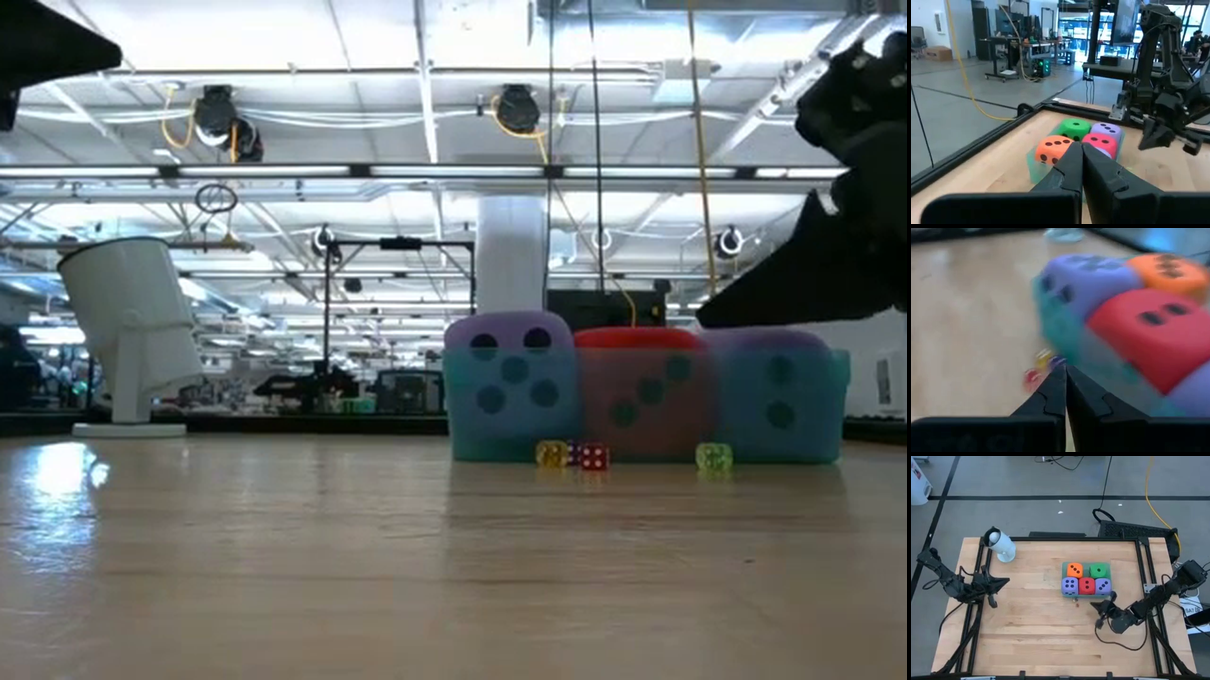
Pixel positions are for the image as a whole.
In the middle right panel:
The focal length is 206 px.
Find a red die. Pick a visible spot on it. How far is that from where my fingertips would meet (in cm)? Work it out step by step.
Where the fingertips would meet: pixel (1063, 374), depth ≈ 10.9 cm
Red die: pixel (1157, 331), depth ≈ 13.2 cm
Ahead = object depth - fingertip depth = 13.2 - 10.9 = 2.3 cm
Right of the fingertips ≈ 6.3 cm
Down from the fingertips ≈ -2.3 cm
Total distance = √(ahead² + right² + down²) = √(2.3² + 6.3² + (-2.3)²) = 7.1 cm
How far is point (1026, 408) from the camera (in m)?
0.06
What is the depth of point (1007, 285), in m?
0.36
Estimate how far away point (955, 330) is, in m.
0.26
